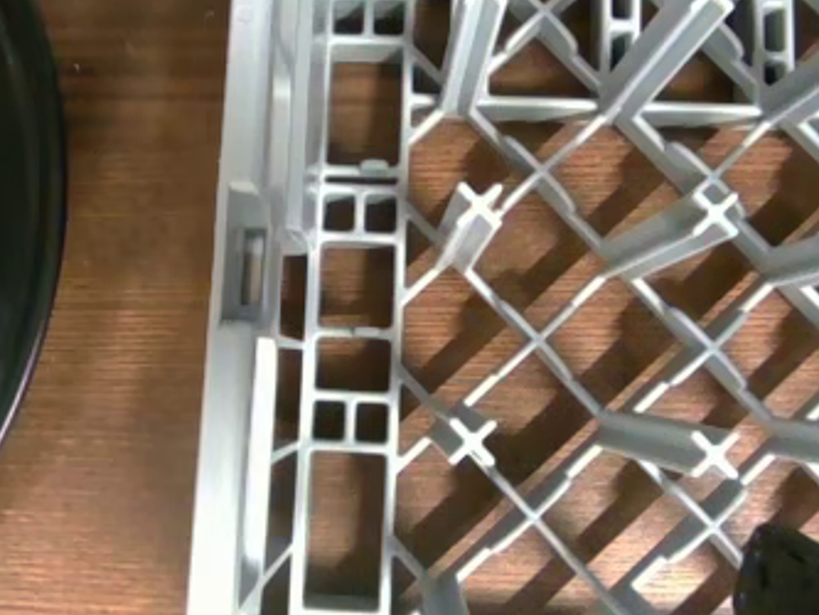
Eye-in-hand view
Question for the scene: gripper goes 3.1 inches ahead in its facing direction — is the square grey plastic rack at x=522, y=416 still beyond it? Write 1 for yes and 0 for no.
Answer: 1
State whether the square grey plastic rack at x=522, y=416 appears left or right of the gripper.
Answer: Right, no doubt.
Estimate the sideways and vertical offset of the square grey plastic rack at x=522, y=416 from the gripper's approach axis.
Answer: Move the gripper 2.4 inches right and 3.4 inches down.
